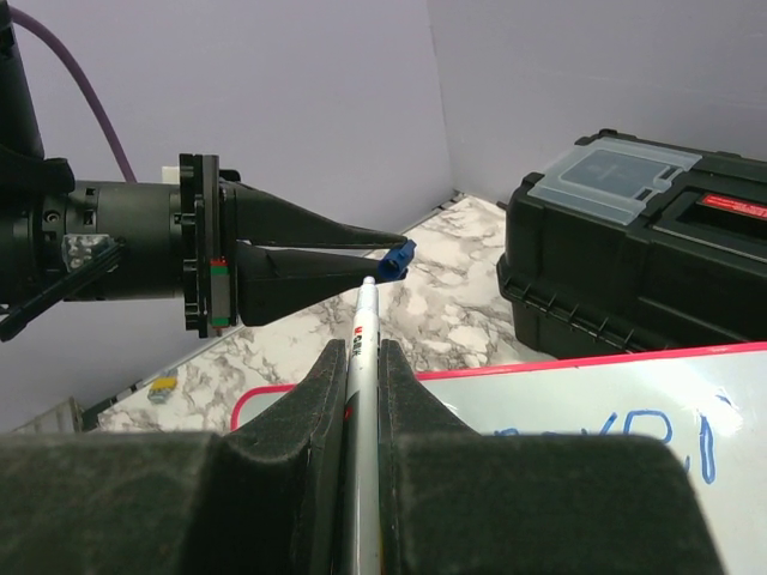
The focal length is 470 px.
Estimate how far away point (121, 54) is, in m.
0.535
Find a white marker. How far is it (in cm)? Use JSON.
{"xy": [366, 338], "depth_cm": 14.6}
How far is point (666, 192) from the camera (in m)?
0.419
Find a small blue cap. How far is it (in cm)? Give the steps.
Pixel: (392, 268)
Endpoints: (382, 278), (415, 245)
Size in the image = √((415 − 382)² + (278 − 245)²) = 47 px
Actual size ≈ 2.3 cm
Depth = focal length × actual size / size in the image = 470 × 2.3 / 47 = 23.0 cm
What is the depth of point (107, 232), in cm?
20.0
